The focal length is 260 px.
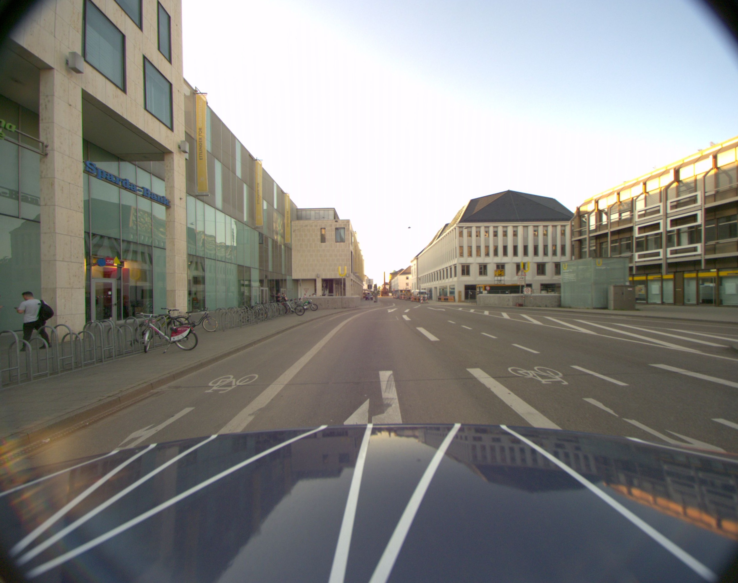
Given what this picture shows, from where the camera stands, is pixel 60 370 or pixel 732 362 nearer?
pixel 732 362

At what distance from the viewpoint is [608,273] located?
20.3 meters

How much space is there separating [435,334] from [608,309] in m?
18.6

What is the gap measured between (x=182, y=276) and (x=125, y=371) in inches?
397

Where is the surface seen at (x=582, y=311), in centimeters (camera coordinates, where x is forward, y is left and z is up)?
(1845, -1509, -121)

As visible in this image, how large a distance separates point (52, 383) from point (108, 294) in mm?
11333

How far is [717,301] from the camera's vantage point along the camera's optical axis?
20754 mm

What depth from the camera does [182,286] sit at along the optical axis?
14.2 metres

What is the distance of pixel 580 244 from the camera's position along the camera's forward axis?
33.2 m

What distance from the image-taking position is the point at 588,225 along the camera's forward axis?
100 ft

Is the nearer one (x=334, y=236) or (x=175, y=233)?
(x=175, y=233)

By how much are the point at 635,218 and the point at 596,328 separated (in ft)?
80.1

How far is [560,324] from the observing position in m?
11.6

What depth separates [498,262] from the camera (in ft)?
143

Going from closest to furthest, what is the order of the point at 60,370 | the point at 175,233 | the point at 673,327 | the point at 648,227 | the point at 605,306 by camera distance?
the point at 60,370
the point at 673,327
the point at 175,233
the point at 605,306
the point at 648,227

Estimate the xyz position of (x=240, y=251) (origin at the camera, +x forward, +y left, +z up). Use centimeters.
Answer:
(2673, 1345, 441)

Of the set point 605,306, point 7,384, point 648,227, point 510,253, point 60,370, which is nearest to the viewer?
point 7,384

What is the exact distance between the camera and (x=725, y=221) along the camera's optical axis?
69.9 feet

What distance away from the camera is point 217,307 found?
2267 centimetres

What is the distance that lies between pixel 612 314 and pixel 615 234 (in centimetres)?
1913

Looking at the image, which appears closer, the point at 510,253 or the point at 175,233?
the point at 175,233

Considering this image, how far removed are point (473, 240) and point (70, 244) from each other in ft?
147

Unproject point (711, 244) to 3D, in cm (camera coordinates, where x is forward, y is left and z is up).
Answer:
(2094, -2760, 404)
